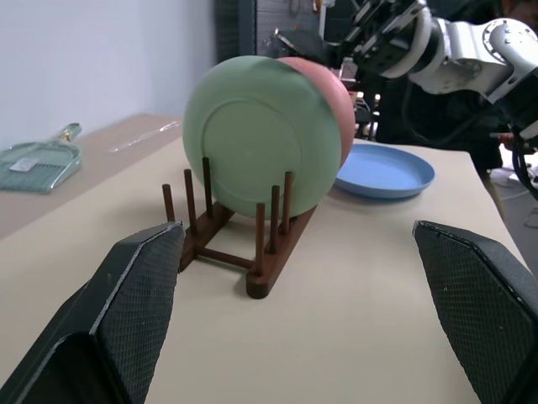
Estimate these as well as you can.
How wide should I open the fingers to get around the green plate seen at 258,119 (meters)? Round it. Answer in a sentence.
To fit around the green plate seen at 258,119, the fingers should spread 0.17 m.
For this image, determine the depth of the rack seen at 264,269. Use meters. Round it. Answer in a sentence.
The rack seen at 264,269 is at a depth of 0.32 m.
ok so the blue plate seen at 376,172 and the green plate seen at 258,119, which one is further away from the camera in this shot
Answer in a sentence.
Ranking the blue plate seen at 376,172 and the green plate seen at 258,119 by depth, the farther comes out as the blue plate.
